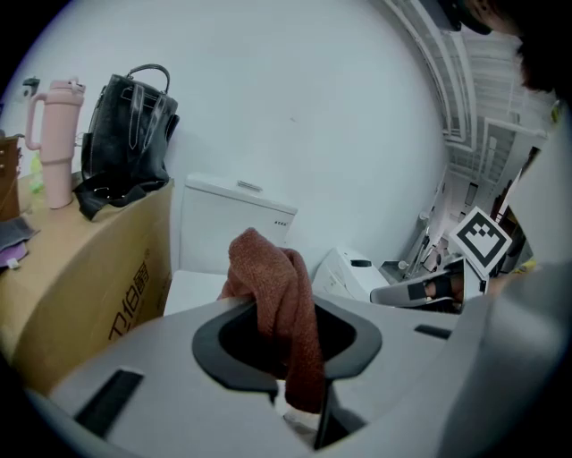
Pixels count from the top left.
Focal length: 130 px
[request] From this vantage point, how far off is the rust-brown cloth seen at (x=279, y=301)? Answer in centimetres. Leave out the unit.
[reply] 7.5
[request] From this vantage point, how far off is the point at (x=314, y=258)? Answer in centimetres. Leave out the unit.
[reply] 94.6
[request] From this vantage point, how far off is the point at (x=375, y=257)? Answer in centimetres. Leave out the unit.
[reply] 142.3
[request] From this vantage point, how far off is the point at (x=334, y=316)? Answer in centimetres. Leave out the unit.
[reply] 6.6
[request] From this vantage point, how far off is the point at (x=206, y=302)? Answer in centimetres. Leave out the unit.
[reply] 31.7
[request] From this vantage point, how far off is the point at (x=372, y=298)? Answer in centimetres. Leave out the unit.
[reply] 15.9
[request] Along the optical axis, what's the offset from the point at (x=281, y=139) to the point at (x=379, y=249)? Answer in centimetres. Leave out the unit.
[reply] 85.2
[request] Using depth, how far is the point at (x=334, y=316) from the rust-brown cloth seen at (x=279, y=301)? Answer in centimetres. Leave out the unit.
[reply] 3.3
